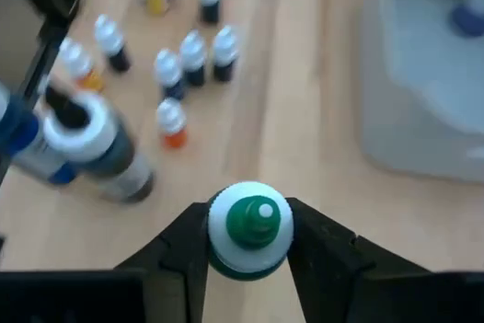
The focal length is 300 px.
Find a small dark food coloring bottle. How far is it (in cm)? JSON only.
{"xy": [86, 133], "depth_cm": 12.7}
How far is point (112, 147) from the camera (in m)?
0.141
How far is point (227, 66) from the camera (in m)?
0.230
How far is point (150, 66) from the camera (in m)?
0.254
